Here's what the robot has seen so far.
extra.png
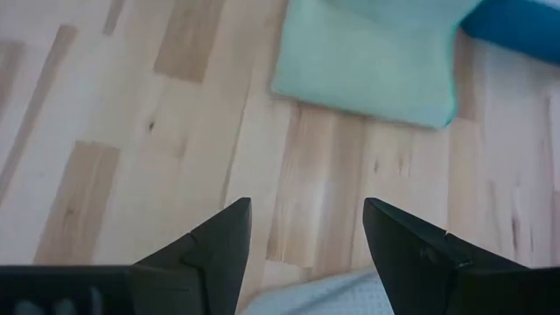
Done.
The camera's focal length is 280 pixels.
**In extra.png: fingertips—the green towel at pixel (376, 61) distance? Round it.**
Roughly 25 cm.

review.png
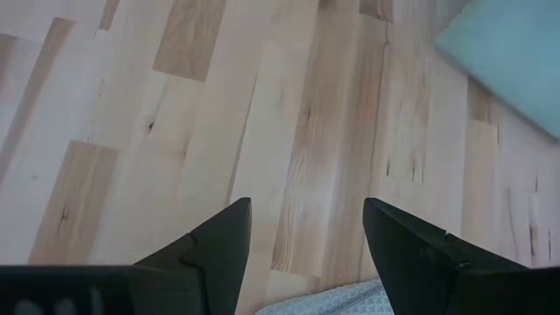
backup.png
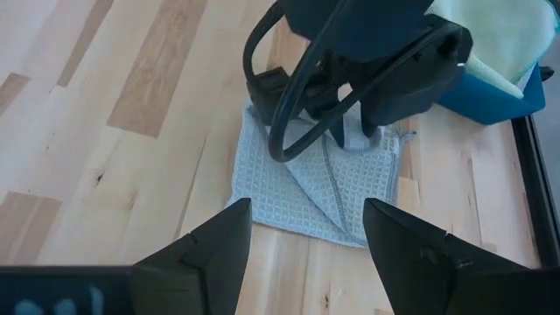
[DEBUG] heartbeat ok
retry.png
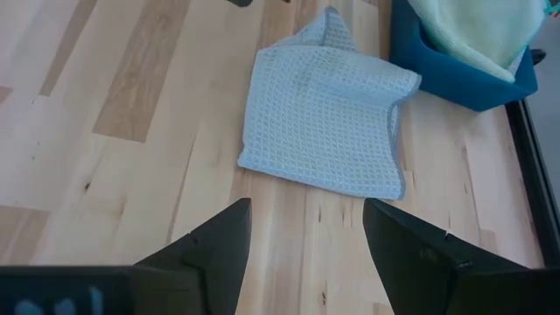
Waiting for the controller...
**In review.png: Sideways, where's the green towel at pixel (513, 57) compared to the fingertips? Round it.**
About 21 cm to the right, I think.

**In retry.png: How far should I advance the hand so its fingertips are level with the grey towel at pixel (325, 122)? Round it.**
23 cm ahead.

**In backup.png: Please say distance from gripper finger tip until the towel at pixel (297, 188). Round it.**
It's 19 cm.

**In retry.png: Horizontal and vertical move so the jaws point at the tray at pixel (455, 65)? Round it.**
Slide 20 cm to the right and 4 cm up.

